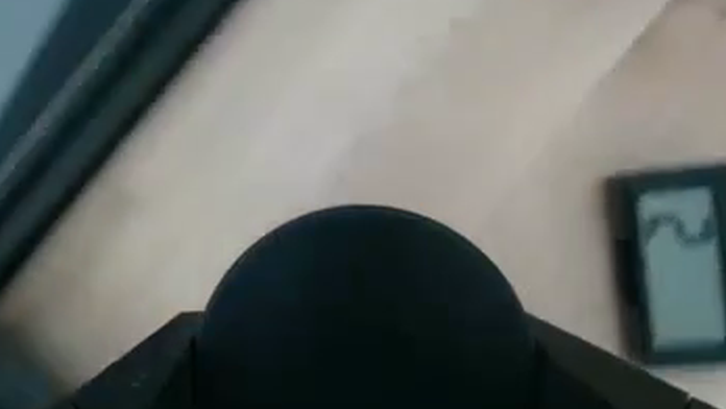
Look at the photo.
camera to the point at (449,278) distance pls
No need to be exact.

Estimated at 4 inches.

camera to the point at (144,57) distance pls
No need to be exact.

Estimated at 8 inches.

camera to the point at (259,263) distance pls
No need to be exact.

Estimated at 4 inches.

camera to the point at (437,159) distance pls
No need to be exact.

Estimated at 9 inches.

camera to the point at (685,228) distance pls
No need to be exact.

Estimated at 9 inches.

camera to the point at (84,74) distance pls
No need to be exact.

Estimated at 8 inches.

